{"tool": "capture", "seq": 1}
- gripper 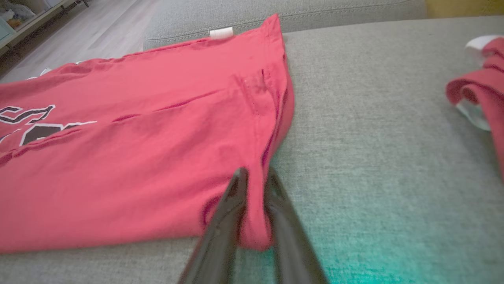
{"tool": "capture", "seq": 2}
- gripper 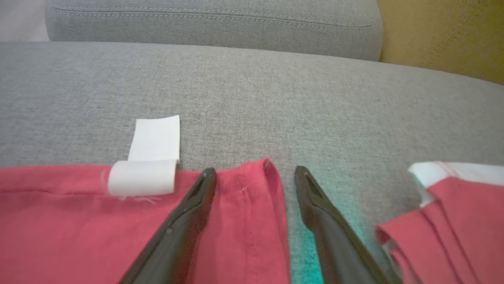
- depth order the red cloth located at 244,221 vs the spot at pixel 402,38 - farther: spot at pixel 402,38
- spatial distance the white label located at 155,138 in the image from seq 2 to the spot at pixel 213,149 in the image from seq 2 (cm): 3.3
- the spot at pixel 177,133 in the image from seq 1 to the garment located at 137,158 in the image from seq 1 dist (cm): 2.6
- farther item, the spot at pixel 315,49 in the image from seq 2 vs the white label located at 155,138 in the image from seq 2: spot at pixel 315,49 in the image from seq 2
